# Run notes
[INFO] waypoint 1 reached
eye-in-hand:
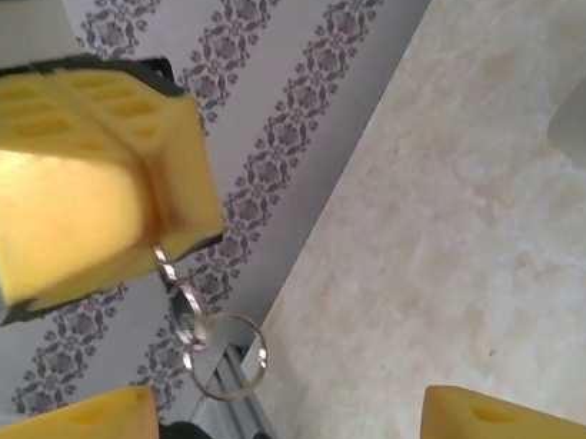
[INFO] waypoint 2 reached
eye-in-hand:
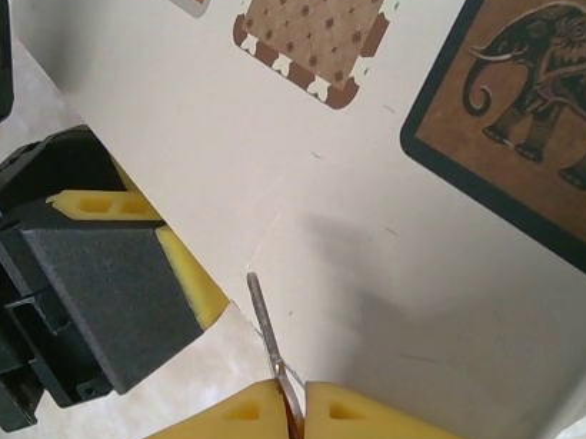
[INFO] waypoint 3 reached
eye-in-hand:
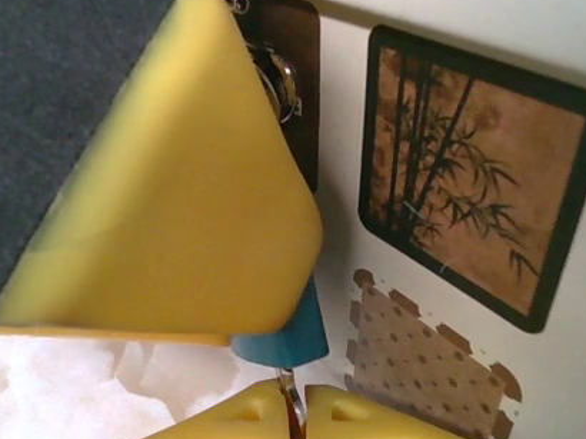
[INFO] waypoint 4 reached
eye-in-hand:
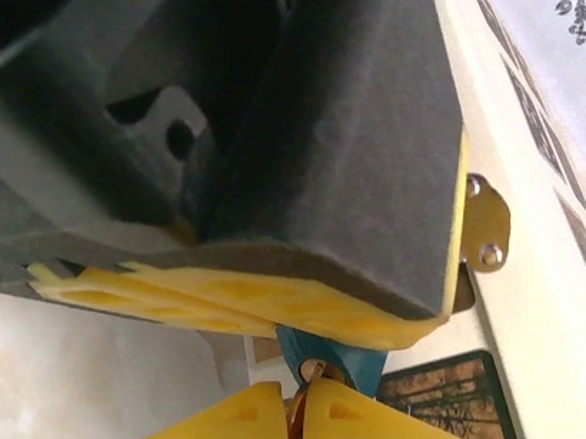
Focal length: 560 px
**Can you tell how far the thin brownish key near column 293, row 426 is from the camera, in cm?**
7.7 cm.

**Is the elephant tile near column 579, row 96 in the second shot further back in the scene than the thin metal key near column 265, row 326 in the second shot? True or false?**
False.

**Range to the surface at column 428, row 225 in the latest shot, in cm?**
6.8 cm.

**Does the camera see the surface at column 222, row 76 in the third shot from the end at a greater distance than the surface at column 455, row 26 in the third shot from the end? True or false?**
True.

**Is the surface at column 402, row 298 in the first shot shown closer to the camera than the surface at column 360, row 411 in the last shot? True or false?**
False.

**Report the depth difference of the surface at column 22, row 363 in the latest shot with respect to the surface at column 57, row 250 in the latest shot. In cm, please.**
11.9 cm.

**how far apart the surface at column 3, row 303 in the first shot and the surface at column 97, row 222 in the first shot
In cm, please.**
3.2 cm.

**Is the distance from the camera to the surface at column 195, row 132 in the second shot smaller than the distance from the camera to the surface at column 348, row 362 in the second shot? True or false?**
False.

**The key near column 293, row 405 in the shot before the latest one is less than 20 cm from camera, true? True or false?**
True.

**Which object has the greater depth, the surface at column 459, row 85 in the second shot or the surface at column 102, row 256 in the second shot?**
The surface at column 102, row 256 in the second shot.

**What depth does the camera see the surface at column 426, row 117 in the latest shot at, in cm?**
7.2 cm.

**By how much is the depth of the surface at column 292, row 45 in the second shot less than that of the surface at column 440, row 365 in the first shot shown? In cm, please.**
32.2 cm.

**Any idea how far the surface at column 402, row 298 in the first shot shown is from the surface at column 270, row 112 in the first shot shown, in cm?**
37.1 cm.

